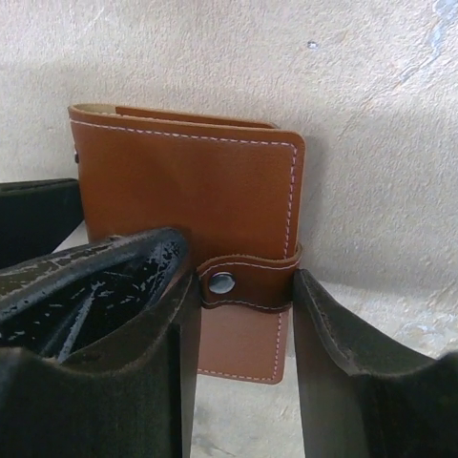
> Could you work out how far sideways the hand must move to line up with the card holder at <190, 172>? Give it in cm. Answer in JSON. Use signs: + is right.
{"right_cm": -1.8}
